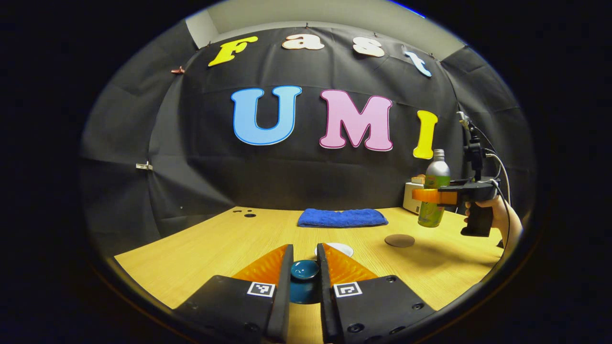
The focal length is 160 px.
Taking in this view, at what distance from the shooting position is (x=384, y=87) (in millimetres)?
617

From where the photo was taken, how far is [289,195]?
74.2 centimetres

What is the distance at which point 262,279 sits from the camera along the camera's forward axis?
0.068m

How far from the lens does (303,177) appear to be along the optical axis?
71.6 centimetres

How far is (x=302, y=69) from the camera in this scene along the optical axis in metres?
0.600

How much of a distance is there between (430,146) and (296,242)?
88.4cm

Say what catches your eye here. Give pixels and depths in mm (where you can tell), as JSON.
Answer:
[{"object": "teacup lid", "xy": [305, 269]}, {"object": "round brown coaster", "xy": [399, 240], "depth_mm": 359}, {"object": "table", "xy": [191, 248], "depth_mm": 273}, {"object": "bottle", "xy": [437, 170]}, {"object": "open white teacup", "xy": [340, 248]}, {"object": "blue towel", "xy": [342, 218], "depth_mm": 581}]

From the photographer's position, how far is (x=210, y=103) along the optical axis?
60.3 cm

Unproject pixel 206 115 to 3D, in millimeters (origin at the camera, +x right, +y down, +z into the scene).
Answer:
(-511, -351, 616)

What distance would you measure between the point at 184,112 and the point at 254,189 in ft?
2.130

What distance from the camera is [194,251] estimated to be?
0.268 metres

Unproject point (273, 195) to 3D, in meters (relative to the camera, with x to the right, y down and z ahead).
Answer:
(-0.161, 0.114, 0.744)

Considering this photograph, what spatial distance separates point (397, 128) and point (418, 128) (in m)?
0.166

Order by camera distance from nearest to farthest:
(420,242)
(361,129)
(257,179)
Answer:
(420,242) < (361,129) < (257,179)

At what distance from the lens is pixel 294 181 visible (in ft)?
2.362

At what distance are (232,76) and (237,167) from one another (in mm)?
572

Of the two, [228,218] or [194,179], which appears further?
[194,179]

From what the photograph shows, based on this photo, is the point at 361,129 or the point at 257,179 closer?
the point at 361,129
